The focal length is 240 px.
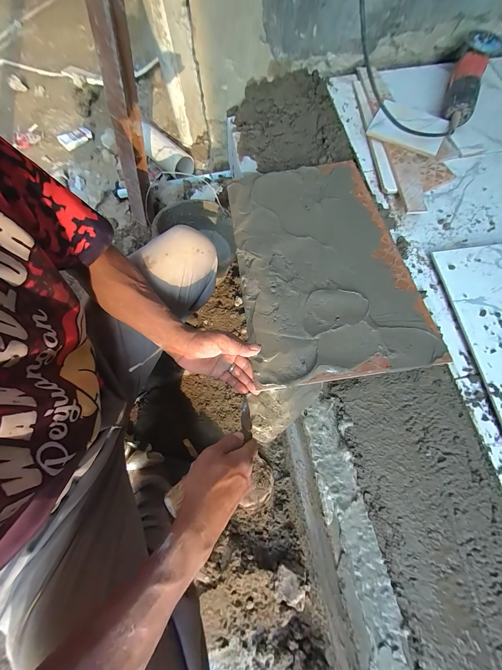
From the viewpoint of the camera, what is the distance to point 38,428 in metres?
0.230

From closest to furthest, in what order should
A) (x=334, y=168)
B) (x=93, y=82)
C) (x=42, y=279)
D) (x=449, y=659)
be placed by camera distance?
(x=42, y=279)
(x=449, y=659)
(x=334, y=168)
(x=93, y=82)

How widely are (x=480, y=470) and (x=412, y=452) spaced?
0.112 m

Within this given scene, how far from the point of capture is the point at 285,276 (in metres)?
0.447

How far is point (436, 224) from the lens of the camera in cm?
54.5

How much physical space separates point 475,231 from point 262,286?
20.27 inches

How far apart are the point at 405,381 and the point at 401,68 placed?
922 millimetres

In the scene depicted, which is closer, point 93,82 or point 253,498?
point 253,498

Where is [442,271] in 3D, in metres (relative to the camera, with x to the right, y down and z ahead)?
(0.386, -0.129, 0.492)

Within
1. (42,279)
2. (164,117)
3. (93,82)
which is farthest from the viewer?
(93,82)

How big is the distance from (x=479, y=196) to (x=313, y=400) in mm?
626

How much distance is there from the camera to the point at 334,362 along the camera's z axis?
1.214 ft

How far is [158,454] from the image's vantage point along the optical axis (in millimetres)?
574

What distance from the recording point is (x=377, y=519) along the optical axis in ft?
1.279

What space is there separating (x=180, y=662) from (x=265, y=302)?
0.428 m

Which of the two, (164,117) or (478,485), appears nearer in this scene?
(478,485)

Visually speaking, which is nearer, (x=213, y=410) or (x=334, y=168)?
(x=334, y=168)

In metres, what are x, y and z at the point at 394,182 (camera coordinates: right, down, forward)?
(0.321, -0.341, 0.543)

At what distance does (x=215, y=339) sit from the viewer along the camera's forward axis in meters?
0.345

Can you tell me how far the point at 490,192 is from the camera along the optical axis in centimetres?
57.4

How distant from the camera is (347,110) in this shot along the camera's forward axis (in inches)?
25.10

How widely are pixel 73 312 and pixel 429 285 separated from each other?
2.046 feet

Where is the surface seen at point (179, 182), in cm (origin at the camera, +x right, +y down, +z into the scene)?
(-24.6, -52.5, 84.0)
